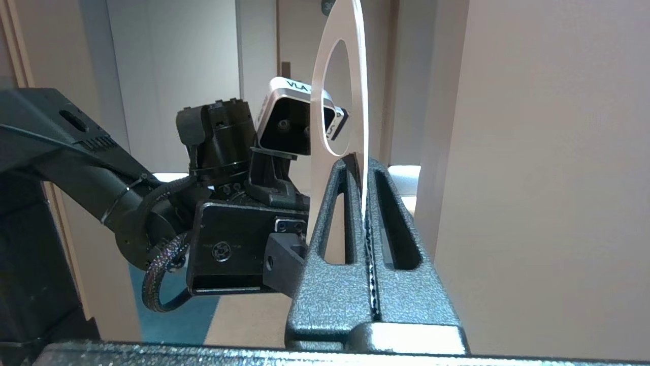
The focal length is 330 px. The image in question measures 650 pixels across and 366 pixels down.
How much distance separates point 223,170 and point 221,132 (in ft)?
0.089

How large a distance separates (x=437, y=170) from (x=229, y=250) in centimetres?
71.5

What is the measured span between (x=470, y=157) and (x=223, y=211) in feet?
2.093

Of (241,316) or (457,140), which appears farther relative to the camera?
(241,316)

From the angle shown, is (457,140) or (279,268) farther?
(457,140)

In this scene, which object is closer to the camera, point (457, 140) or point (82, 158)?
point (82, 158)

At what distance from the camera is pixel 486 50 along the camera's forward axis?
642 millimetres

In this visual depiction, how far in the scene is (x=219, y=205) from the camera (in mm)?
185

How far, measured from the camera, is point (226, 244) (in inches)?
7.43

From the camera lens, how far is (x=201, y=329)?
3.873ft

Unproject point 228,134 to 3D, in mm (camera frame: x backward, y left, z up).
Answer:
(-237, 70, 35)

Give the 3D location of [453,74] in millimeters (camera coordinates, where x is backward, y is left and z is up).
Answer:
(-709, -279, 236)

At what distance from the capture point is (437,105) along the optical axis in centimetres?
81.4

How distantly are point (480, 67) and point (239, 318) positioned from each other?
44.64 inches

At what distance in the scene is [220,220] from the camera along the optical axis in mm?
186

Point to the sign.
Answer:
[357, 91]

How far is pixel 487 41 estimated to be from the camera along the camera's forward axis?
2.085ft

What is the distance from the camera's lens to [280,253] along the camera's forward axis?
0.173m
